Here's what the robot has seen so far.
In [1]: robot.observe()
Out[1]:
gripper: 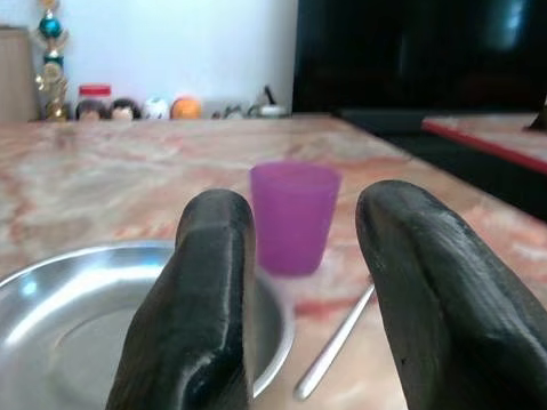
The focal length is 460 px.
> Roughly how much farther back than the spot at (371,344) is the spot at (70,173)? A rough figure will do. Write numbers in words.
three hundred four millimetres
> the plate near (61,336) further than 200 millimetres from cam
yep
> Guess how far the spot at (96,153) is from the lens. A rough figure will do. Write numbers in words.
seven hundred sixteen millimetres
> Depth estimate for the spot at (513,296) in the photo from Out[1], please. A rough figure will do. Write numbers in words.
sixty-three millimetres
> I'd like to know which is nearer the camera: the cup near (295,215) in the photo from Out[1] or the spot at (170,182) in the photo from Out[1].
the cup near (295,215) in the photo from Out[1]
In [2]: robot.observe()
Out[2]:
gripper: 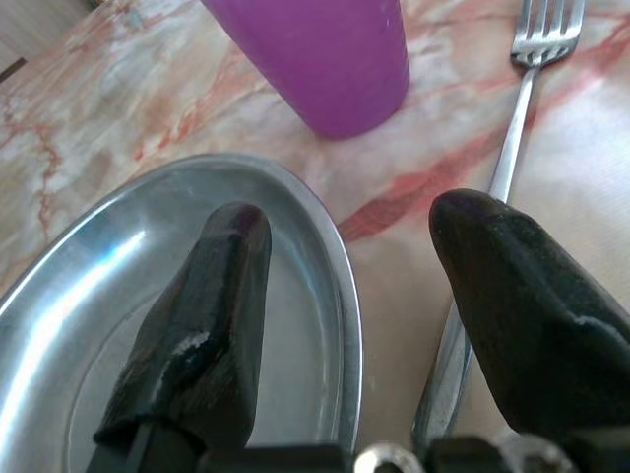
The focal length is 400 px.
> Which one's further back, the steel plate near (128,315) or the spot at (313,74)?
the steel plate near (128,315)
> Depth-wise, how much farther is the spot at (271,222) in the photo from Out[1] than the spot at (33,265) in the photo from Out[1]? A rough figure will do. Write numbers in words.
fifty-four millimetres
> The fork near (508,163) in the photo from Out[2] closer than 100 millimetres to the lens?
nope
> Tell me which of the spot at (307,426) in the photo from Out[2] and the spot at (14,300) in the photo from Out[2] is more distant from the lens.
the spot at (14,300) in the photo from Out[2]
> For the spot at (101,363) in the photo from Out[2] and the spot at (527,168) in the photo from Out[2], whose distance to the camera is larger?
the spot at (101,363) in the photo from Out[2]
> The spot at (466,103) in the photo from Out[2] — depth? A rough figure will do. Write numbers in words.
one hundred sixty-two millimetres
